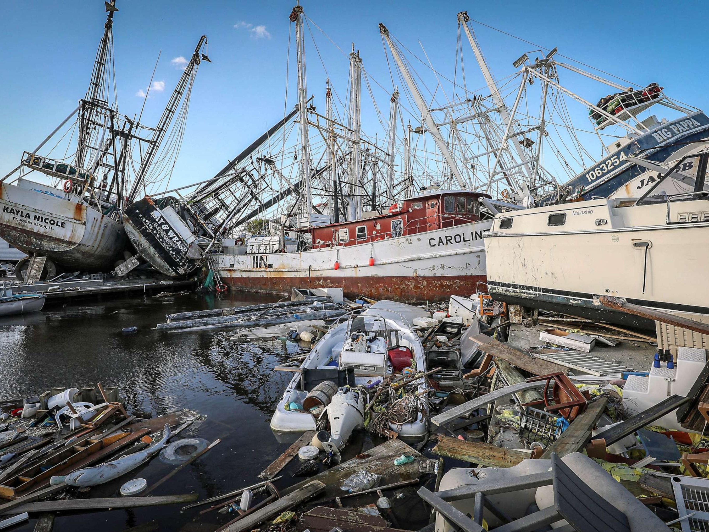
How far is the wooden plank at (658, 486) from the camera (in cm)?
274.4
